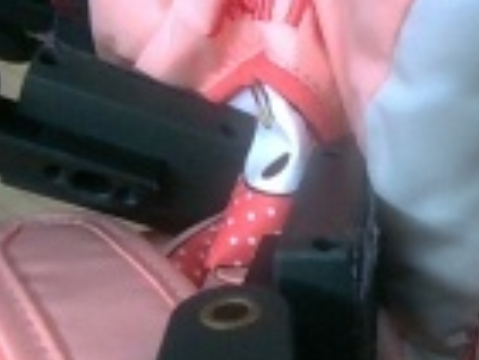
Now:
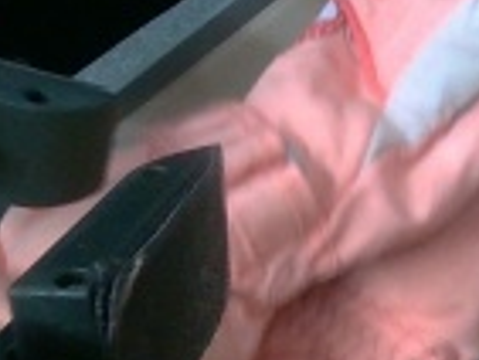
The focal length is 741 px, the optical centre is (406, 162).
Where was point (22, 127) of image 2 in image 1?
moved
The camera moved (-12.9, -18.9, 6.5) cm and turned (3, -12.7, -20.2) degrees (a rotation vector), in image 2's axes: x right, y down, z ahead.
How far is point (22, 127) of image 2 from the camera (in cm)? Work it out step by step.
Same point in image 1: it moved, so can't triangulate
Depth ≈ 9.5 cm
